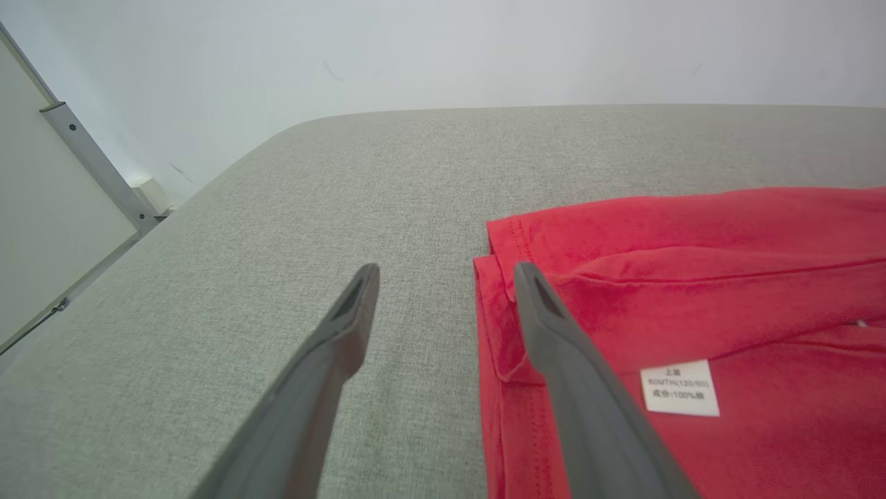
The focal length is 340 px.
Depth of the red cloth from the viewer in millimeters? Format: JSON
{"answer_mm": 152}
I'm wondering whether the white tag is less wide than 14 mm. Format: JSON
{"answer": false}
Give an estimate of the distance between the white tag near [678, 385] and the red cloth near [734, 278]. Measure in millimeters. Format: JSON
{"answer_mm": 62}
Find the depth of the white tag. Measure in millimeters. Format: JSON
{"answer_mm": 131}
